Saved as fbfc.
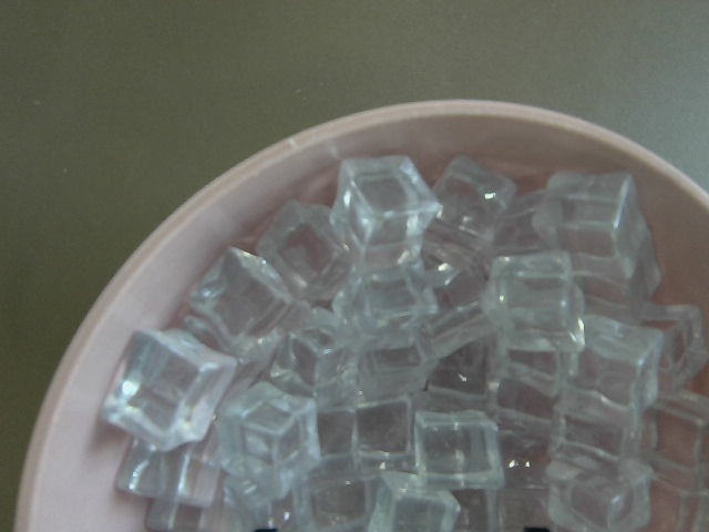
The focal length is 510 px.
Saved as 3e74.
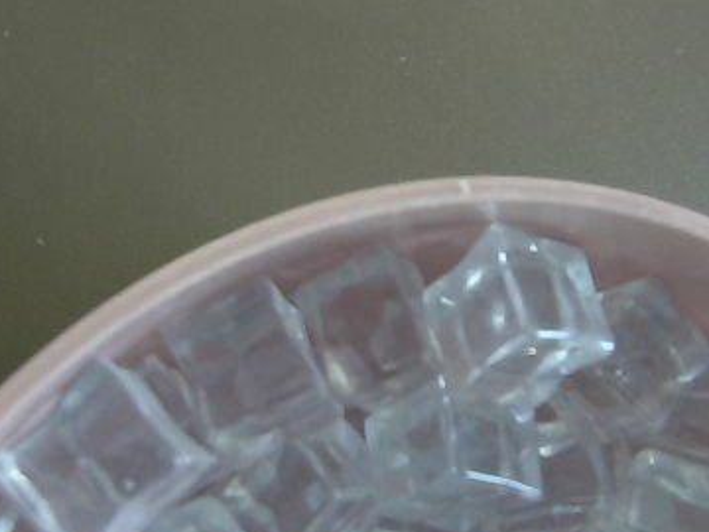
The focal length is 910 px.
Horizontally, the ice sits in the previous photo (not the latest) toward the left.
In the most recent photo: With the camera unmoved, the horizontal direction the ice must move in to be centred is left.
